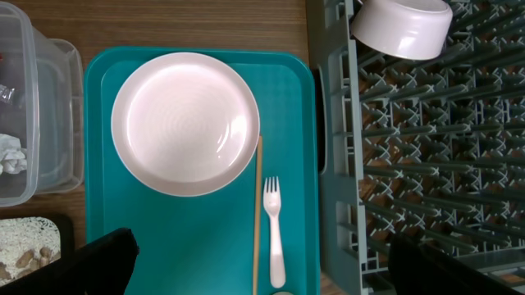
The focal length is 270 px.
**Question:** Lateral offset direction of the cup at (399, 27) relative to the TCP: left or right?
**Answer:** Hmm, right.

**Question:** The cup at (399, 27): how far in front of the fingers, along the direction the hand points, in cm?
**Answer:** 27 centimeters forward.

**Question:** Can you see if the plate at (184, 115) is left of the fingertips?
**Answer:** Yep.

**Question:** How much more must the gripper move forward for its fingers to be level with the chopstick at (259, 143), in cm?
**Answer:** Something like 27 centimeters.

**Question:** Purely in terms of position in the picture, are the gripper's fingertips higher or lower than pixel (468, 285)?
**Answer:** In the picture, the gripper's fingertips appear higher than pixel (468, 285).

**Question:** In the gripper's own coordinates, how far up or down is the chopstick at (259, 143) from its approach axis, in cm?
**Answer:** Move the gripper 9 centimeters down.

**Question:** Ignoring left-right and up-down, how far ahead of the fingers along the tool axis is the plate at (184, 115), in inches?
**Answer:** That'd be 11 inches.

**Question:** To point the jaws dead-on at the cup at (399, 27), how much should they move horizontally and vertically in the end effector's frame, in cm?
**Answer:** To center the cup at (399, 27) on the tool axis, the gripper moves 16 centimeters right and 6 centimeters up.

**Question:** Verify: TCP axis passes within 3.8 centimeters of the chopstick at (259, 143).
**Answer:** Nope.

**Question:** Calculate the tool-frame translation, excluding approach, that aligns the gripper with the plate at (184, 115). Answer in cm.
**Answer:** Move the gripper 11 centimeters left and 5 centimeters down.

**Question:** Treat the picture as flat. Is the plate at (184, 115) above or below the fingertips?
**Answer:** In the picture, the plate at (184, 115) is above the fingertips.

